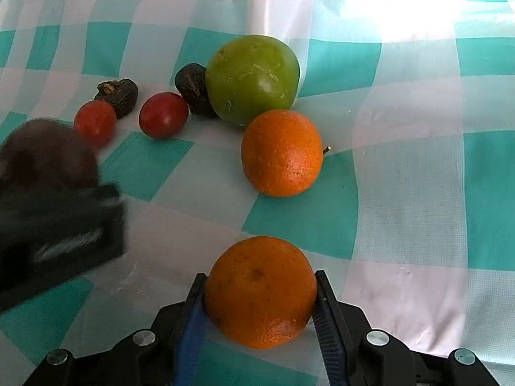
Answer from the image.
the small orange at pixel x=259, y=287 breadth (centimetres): 4.1
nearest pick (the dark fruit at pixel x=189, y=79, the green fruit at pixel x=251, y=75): green fruit
